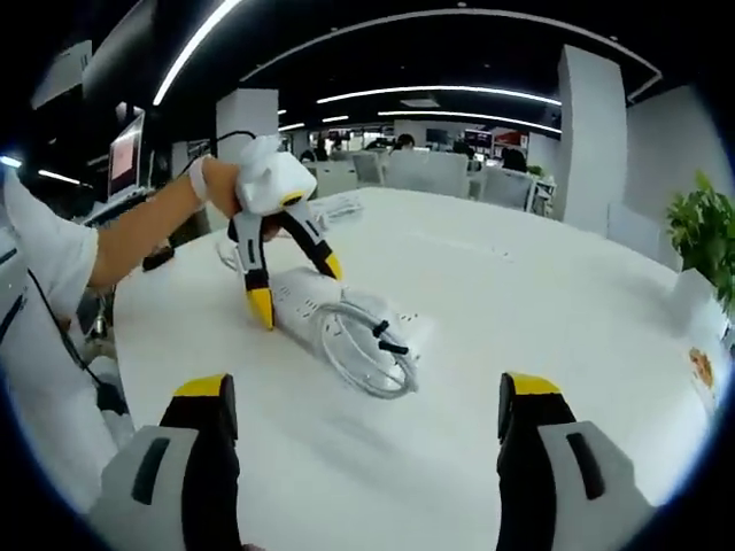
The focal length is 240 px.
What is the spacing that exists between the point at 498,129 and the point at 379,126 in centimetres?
260.7

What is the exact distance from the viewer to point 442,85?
132.94 inches

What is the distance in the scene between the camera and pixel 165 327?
0.245 meters

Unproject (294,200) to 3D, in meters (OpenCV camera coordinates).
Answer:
(-0.077, -0.079, 0.242)

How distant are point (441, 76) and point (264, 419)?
495.3 centimetres

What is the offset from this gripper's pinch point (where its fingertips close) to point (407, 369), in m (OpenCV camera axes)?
(0.008, -0.009, -0.016)

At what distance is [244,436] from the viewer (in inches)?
5.59

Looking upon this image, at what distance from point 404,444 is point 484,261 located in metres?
0.364

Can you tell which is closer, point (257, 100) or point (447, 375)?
point (447, 375)

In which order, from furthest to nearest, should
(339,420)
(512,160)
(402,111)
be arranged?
(402,111) > (512,160) > (339,420)

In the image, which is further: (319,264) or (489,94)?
(489,94)

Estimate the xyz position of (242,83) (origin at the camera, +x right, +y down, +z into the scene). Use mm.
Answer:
(-2415, -3727, 3161)

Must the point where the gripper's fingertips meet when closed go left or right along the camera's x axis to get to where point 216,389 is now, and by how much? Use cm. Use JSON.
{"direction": "left", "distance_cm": 7.6}

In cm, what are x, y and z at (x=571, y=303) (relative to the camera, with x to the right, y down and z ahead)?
(32.6, 4.7, 28.4)

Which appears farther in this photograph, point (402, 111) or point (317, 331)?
point (402, 111)

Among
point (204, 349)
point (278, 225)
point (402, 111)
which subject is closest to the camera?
point (204, 349)

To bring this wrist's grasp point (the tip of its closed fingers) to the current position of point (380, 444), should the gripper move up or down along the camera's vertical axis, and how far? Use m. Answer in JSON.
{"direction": "down", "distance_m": 0.069}

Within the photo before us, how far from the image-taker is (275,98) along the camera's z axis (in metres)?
3.631

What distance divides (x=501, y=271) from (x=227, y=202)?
42.9 centimetres

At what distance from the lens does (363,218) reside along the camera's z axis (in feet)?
2.150

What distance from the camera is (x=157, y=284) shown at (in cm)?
34.7

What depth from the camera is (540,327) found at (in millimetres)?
247

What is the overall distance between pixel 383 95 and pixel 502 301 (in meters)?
5.413

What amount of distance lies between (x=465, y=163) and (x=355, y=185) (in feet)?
5.881

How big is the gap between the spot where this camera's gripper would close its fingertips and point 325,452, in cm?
8.5

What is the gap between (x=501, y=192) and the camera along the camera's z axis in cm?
163.8

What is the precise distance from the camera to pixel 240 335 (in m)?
0.248
